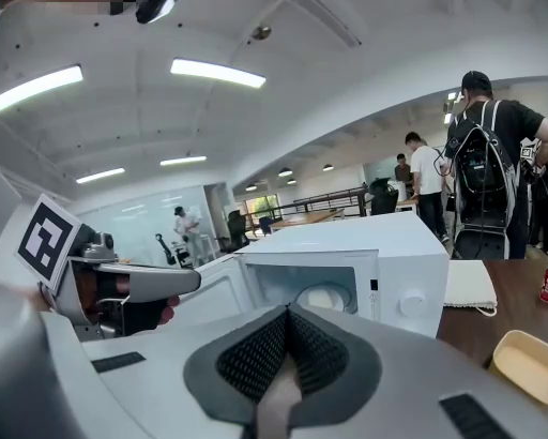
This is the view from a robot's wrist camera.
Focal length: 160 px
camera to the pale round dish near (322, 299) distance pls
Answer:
~14.2 inches
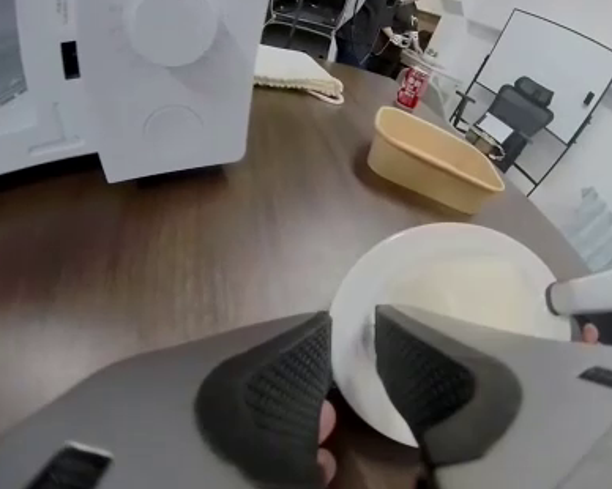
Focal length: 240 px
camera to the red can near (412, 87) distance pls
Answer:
~15.2 inches
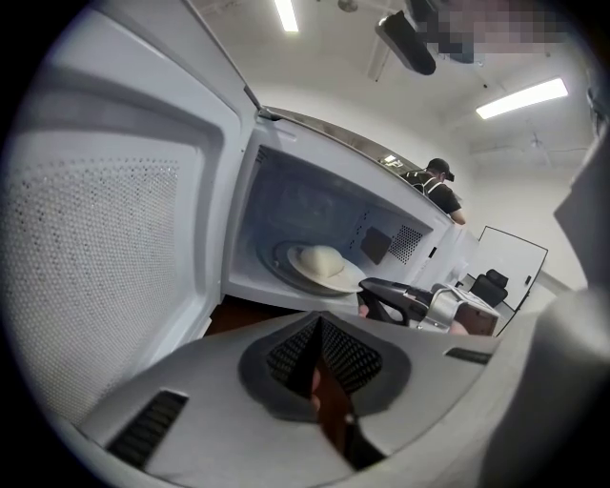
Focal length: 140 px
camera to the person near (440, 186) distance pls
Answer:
~26.6 inches
